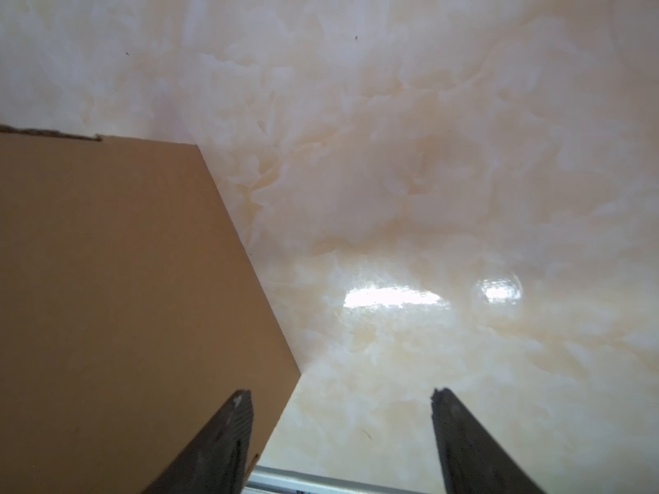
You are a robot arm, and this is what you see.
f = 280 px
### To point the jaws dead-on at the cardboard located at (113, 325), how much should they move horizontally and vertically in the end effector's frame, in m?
Move 0.076m left and 0.024m up.

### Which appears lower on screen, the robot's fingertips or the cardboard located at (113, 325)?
In the picture, the robot's fingertips appear lower than the cardboard located at (113, 325).

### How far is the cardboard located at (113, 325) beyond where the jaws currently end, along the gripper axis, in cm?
That'd be 1.2cm.

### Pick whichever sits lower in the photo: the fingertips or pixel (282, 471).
Pixel (282, 471) is lower in the photo.

